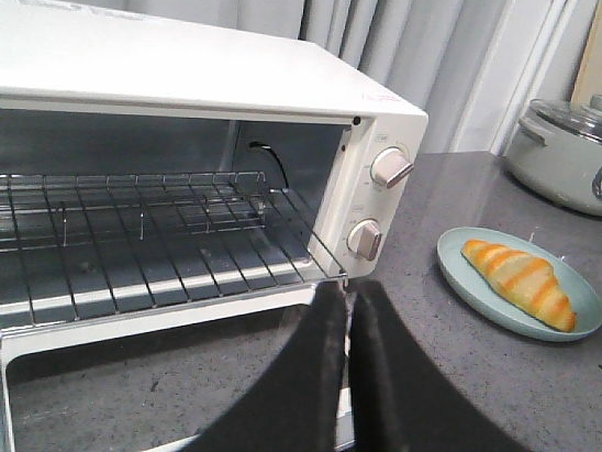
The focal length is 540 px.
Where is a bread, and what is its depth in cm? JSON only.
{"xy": [521, 276], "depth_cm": 62.0}
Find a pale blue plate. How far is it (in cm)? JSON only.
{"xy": [463, 276], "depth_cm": 62.9}
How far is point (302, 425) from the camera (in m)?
0.064
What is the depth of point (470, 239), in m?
0.701
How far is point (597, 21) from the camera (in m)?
1.104
